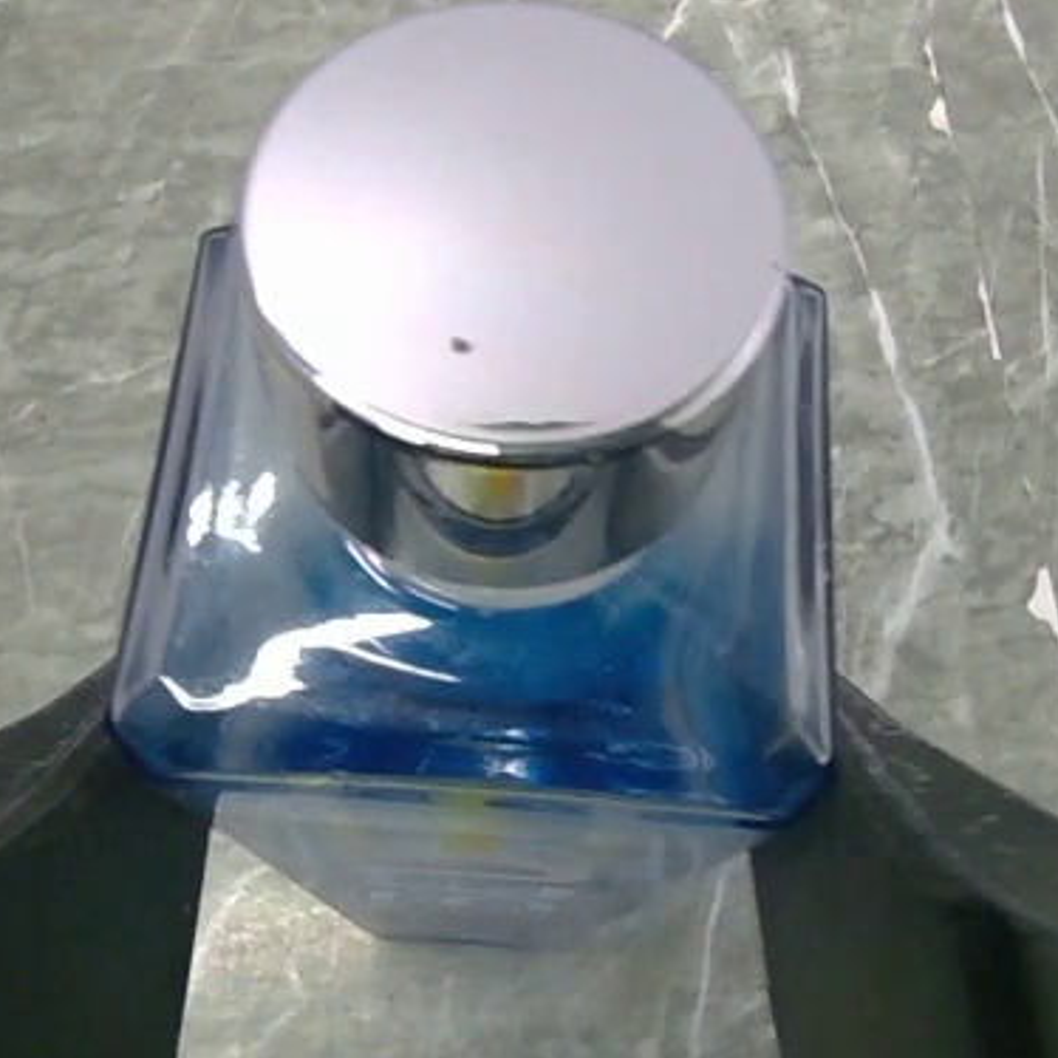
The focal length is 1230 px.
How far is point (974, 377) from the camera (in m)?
0.429
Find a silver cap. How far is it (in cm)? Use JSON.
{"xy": [513, 213], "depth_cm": 8.0}
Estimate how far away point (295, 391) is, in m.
0.079
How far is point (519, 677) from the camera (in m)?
0.096
